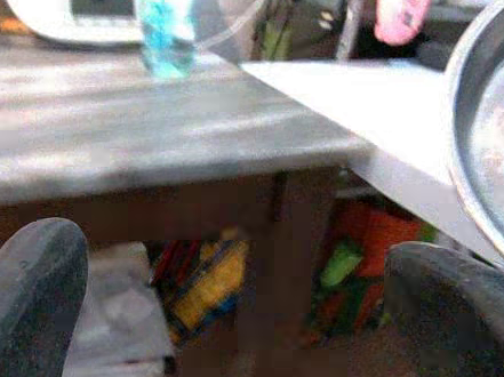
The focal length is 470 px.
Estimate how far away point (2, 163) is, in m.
0.347
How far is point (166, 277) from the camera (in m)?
1.021
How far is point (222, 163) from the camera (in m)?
0.383
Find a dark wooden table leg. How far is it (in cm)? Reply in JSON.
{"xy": [278, 279], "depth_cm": 51.5}
